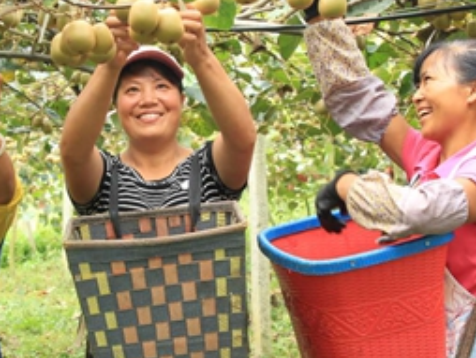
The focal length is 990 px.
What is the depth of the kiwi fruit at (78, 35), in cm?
131.7
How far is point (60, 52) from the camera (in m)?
1.36
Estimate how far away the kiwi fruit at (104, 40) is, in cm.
136.8
